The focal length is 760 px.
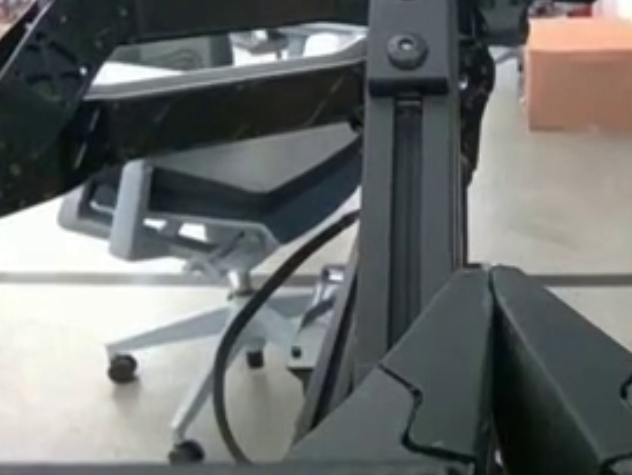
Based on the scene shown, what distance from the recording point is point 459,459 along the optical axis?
58mm

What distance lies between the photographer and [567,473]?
6.8cm

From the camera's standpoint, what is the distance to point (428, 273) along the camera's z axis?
188 mm

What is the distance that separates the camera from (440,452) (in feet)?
0.19

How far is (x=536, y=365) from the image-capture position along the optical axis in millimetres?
76

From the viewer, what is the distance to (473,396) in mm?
69
